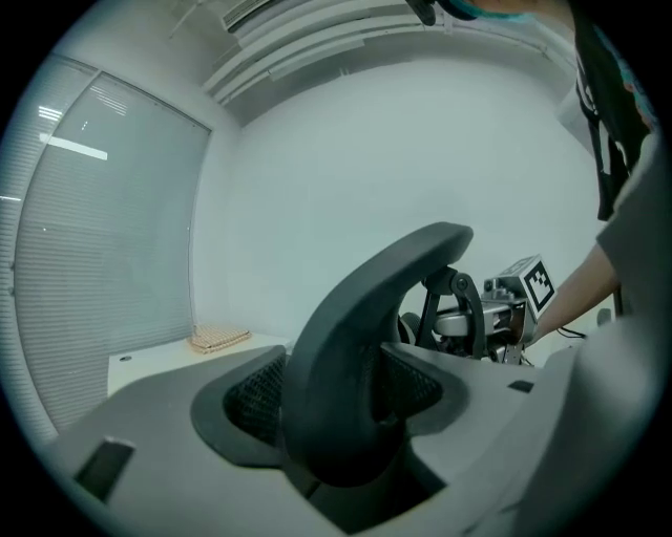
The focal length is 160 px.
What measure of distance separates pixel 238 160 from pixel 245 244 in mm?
808

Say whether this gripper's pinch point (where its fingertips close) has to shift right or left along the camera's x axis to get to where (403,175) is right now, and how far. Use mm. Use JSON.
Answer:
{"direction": "right", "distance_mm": 317}

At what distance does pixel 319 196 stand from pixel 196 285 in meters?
0.968

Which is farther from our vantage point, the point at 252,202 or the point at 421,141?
the point at 252,202

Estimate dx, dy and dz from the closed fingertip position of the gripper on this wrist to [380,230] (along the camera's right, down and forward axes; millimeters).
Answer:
(199, -218, 581)

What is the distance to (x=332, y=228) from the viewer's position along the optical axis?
0.776 metres

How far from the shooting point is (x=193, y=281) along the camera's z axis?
2.722 feet

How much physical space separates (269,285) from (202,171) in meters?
1.023

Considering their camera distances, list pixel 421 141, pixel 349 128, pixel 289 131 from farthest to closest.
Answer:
pixel 289 131 > pixel 349 128 > pixel 421 141

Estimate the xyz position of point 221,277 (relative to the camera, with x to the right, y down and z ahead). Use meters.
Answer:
(-0.846, 0.081, 1.033)

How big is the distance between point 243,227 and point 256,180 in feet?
1.150

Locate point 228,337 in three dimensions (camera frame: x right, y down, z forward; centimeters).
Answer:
(-53.2, 35.5, 66.9)

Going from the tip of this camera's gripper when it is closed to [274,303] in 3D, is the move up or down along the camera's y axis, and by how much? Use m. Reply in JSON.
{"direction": "down", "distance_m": 0.168}

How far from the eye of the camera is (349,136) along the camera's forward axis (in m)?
0.753

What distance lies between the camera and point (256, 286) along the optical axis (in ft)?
3.135

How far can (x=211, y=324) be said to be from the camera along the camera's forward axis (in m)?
0.843

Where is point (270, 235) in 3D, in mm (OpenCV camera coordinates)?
(-394, -191, 923)

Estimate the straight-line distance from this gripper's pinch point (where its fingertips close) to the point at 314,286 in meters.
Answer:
0.707

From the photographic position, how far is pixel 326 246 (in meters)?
0.786

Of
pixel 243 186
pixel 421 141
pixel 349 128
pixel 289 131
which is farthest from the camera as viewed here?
pixel 243 186

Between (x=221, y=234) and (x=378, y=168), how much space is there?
1.171m

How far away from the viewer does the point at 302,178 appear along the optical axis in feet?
2.793

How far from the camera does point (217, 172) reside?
0.997 meters

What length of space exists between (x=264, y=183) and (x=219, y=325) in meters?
1.004

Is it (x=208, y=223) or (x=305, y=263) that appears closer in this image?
(x=305, y=263)

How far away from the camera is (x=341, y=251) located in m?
0.756

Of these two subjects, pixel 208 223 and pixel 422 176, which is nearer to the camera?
pixel 422 176
